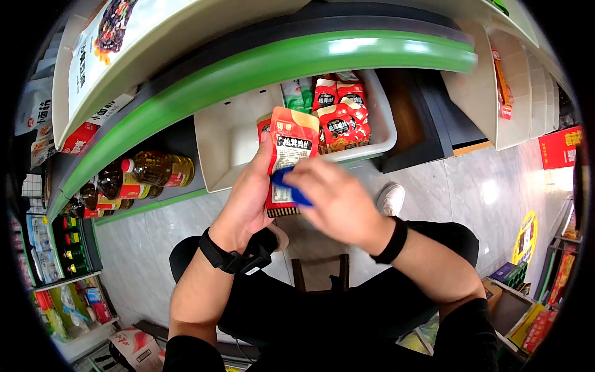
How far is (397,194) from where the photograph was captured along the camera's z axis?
0.635m

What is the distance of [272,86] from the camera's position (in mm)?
457

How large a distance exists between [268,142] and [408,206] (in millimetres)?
671

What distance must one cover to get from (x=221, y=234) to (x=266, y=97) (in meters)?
0.391

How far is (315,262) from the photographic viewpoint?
71.5 cm

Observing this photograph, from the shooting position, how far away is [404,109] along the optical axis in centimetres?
43.8

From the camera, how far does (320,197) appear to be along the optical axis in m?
0.205

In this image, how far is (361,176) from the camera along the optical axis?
2.275ft

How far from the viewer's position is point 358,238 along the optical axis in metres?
0.212

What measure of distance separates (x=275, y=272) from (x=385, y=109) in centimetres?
68.1

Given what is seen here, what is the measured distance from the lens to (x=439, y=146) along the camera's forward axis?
0.301 m

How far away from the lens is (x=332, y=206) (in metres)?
0.202

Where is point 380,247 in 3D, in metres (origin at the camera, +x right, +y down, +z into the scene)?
(0.104, 0.076, 0.213)

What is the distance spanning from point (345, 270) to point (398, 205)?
0.305 m

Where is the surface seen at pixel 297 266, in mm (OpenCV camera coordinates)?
(4, 299, 666)

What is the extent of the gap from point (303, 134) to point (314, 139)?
0.026 metres

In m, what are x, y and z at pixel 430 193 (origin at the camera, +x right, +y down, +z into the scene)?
(0.561, 0.030, 0.662)
